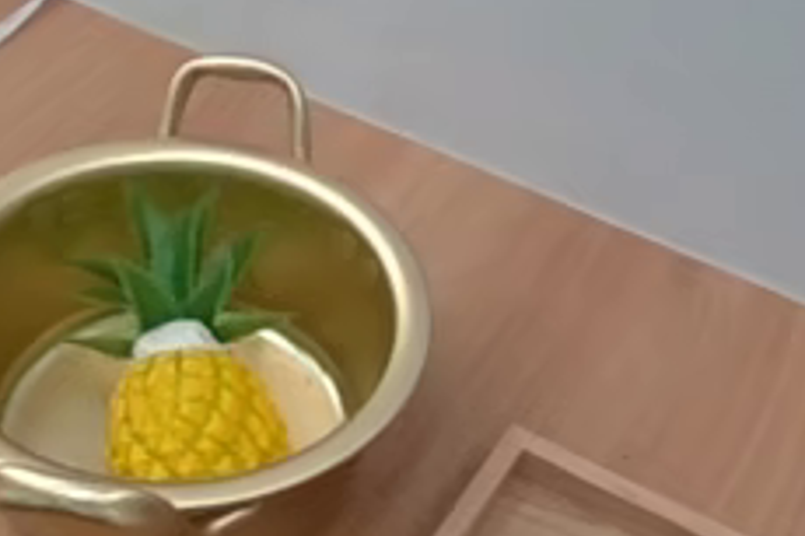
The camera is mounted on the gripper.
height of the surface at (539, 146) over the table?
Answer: 0.02 meters
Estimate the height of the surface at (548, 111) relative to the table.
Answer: 0.04 meters
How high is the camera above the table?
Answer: 0.37 meters
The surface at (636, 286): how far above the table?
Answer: 0.00 meters
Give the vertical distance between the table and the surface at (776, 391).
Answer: 0.00 meters
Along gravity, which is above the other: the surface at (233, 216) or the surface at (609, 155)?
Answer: the surface at (233, 216)
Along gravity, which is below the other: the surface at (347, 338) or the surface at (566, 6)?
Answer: the surface at (347, 338)
